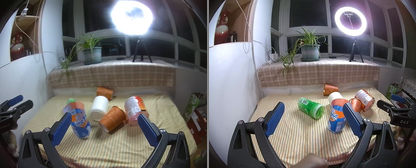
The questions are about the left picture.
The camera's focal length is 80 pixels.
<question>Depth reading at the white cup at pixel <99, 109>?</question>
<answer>about 297mm</answer>
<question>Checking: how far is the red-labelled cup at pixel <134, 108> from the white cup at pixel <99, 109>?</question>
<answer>about 131mm</answer>
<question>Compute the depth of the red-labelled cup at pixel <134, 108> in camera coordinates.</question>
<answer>about 255mm</answer>
